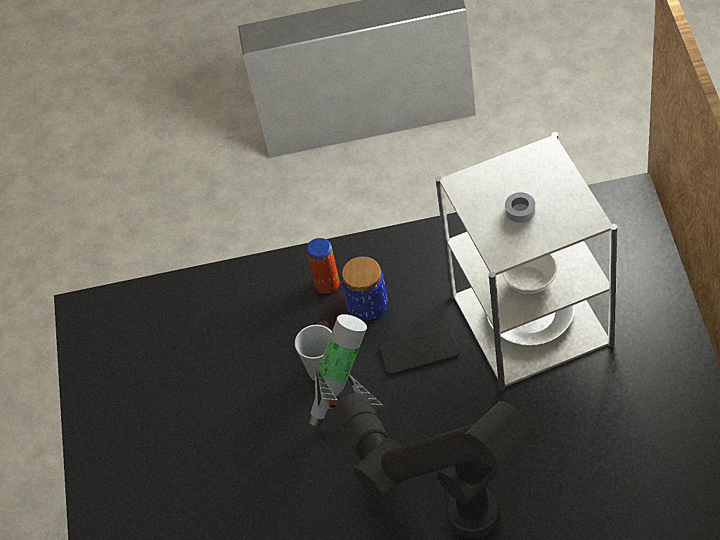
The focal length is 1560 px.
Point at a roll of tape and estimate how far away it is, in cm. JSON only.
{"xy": [519, 214], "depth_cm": 283.1}
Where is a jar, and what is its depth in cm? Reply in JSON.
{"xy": [364, 288], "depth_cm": 314.0}
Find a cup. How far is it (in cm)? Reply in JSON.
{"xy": [312, 346], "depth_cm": 315.0}
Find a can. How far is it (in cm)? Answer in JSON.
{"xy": [323, 265], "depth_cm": 319.7}
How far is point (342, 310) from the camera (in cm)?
325.4
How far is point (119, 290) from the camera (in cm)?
335.5
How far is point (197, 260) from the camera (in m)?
4.474
